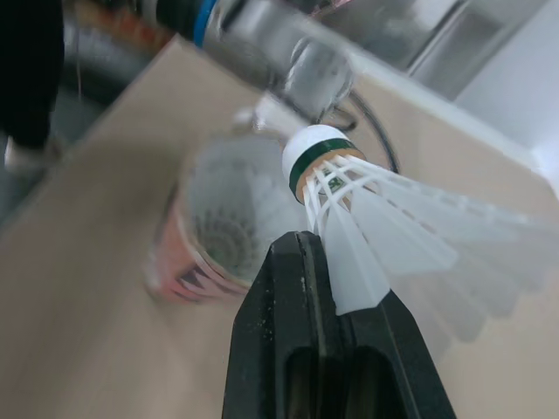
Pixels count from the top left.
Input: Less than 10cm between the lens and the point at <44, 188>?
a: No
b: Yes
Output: a: No
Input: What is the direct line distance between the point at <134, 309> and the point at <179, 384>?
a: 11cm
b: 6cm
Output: b: 6cm
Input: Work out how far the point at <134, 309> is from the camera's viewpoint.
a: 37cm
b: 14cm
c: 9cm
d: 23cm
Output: d: 23cm
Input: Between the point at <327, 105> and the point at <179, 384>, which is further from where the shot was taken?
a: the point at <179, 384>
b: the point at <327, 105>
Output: b: the point at <327, 105>
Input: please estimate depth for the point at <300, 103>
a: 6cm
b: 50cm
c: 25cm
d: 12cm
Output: c: 25cm
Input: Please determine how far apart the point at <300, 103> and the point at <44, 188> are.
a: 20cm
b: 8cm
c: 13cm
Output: a: 20cm
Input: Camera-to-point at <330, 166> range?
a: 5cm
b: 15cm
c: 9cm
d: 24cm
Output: c: 9cm
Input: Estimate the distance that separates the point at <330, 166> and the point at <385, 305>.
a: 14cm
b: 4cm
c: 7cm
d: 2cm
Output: b: 4cm
